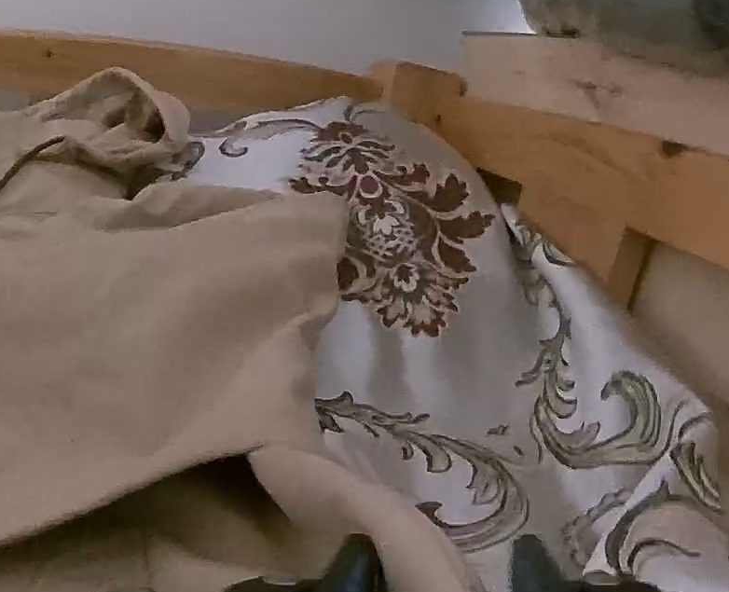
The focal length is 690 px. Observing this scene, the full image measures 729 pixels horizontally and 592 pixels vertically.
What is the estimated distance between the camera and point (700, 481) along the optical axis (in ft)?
0.76

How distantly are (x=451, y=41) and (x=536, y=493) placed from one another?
572 mm

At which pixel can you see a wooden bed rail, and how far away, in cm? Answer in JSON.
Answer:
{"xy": [718, 189], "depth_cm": 32.0}

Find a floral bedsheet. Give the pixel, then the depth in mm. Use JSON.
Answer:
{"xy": [457, 338], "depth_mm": 392}

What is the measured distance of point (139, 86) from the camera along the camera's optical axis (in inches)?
18.29

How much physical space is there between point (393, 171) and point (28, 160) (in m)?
0.25

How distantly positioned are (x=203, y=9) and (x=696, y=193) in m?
0.51

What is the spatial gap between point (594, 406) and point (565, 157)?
19.9 centimetres

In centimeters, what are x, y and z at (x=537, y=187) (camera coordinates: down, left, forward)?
(-7.7, -11.8, 47.1)

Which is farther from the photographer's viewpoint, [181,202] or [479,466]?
[181,202]

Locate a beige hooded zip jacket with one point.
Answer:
(19, 338)

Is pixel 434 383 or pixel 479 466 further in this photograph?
pixel 434 383

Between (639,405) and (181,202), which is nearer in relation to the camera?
(639,405)

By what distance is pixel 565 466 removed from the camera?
11.76 inches

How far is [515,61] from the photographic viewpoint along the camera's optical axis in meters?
0.57

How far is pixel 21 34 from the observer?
54.1 cm

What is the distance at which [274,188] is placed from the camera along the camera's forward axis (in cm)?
44.8

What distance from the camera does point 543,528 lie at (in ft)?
0.83

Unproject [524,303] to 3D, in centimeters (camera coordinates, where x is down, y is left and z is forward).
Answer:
(0.4, -9.9, 42.5)

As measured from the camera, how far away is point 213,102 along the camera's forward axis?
61.0cm
